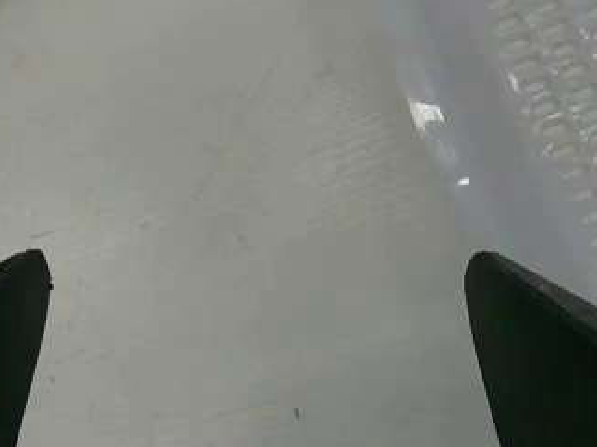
Query: Camera-to-spot at pixel (468, 423) range in millimetres? A rough figure will do.
Result: The camera is 301 millimetres from the spot at pixel (468, 423).
Query: So how far away from us is the spot at pixel (200, 259) in this picture in millimetres? A rough figure will do.
Result: The depth is 321 millimetres.
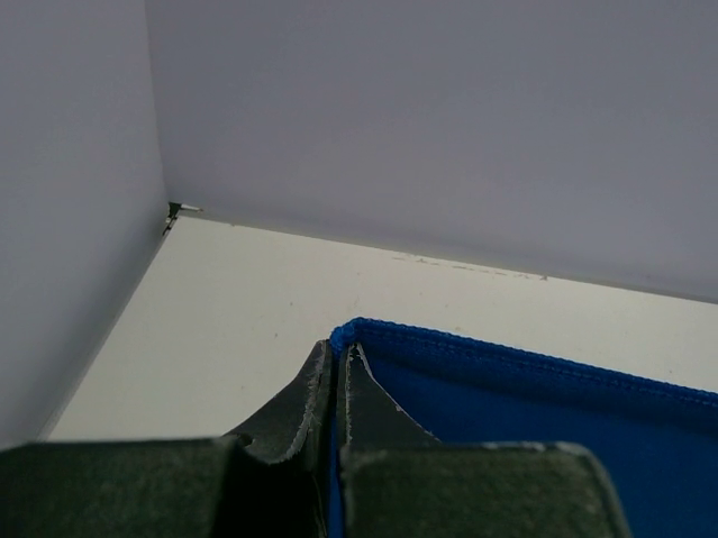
Query: Camera-to-spot at pixel (352, 225) range in millimetres? A rough figure will do.
Result: The camera is 786 millimetres from the spot at pixel (352, 225).
Query: So how far away from us is the spot at pixel (136, 52) in this picture in millimetres? A rough figure will do.
Result: The depth is 572 millimetres.
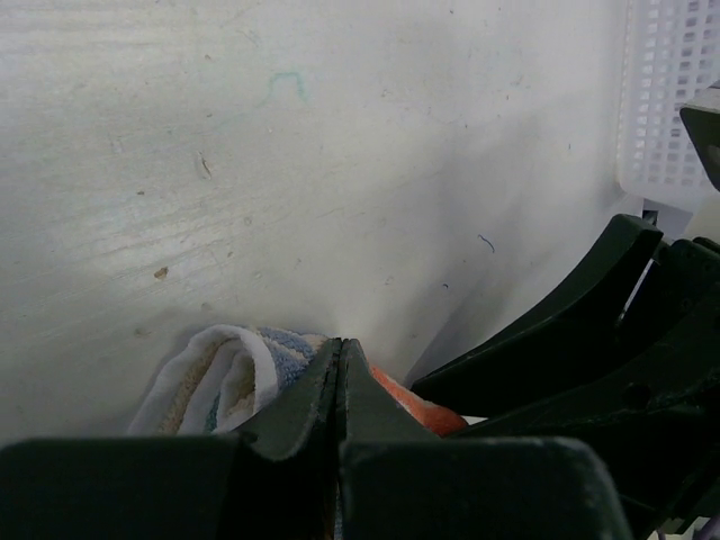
Query: Camera-to-spot at pixel (318, 96) range in millimetres? A rough figure will do.
Result: The camera is 138 millimetres from the spot at pixel (318, 96).
Query: So how far away from us is the spot at pixel (446, 63) in this picture in millimetres? A rough figure will do.
Result: The depth is 186 millimetres.
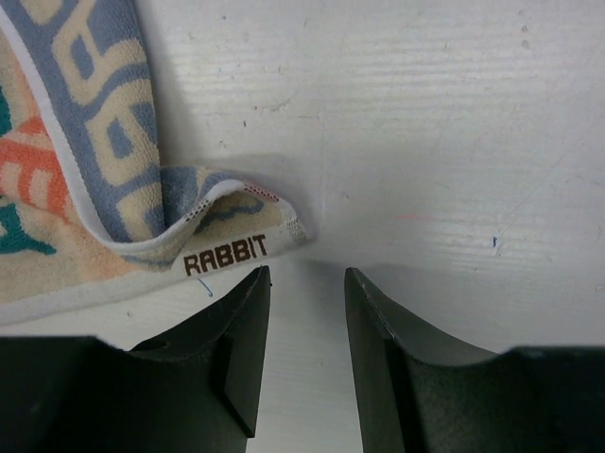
Query: Camera-to-spot at pixel (214, 430) range in millimetres? A rough figure will do.
Result: The camera is 69 millimetres from the spot at pixel (214, 430).
Query: So how far away from us is the spot at pixel (216, 109) in this picture in millimetres? A rough figure will do.
Result: The depth is 160 millimetres.
